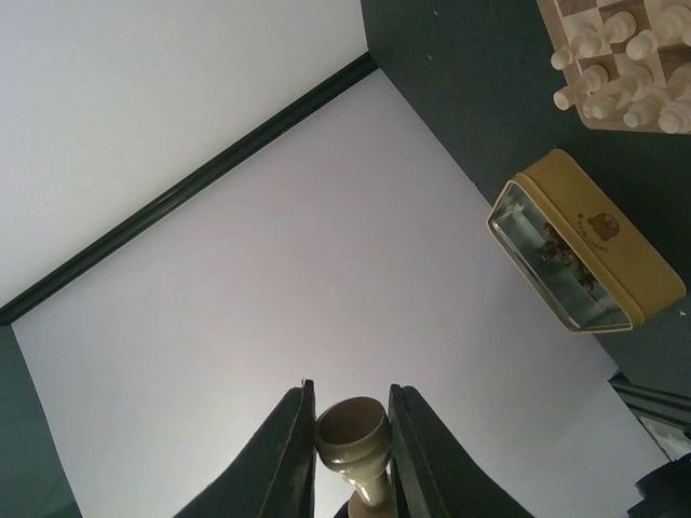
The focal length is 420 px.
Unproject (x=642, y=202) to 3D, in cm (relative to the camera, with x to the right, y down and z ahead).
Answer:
(25.6, -4.9, 35.4)

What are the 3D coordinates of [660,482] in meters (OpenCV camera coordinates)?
(0.293, 0.204, 0.384)

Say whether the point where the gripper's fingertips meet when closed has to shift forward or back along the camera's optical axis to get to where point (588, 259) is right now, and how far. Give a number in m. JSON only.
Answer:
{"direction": "forward", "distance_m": 0.285}

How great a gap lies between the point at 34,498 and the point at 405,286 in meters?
1.98

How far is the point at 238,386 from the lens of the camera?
2.572ft

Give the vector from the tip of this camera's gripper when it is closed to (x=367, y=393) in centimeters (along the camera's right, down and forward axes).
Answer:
(4.4, 20.3, 65.3)

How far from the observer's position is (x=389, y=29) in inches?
24.71

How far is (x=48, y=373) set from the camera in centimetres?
84.9

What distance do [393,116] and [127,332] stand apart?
0.68 meters

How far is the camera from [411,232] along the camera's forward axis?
783 millimetres

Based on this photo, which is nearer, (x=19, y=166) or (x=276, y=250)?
(x=19, y=166)

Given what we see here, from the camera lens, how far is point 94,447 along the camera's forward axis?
805 millimetres

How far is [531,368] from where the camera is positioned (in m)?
0.71

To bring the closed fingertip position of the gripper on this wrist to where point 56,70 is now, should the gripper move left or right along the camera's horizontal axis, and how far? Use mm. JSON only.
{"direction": "left", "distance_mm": 359}

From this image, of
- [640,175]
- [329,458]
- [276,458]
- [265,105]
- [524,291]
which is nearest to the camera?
[276,458]

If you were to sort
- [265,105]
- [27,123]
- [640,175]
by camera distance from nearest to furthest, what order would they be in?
[640,175] → [27,123] → [265,105]

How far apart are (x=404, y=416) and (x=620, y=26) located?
26.3cm

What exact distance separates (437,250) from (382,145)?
23.4 cm

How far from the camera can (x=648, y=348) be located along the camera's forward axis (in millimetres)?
501

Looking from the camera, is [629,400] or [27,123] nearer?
[27,123]

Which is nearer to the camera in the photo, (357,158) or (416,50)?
(416,50)

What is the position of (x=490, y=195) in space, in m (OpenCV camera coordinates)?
(0.238, -0.103, 0.671)

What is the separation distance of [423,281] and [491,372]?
19.4 cm

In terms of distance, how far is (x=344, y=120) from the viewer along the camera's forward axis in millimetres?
846

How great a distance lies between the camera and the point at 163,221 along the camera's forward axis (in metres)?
0.87

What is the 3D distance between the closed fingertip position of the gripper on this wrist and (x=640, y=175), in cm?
35.3

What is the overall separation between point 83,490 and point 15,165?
0.60 meters
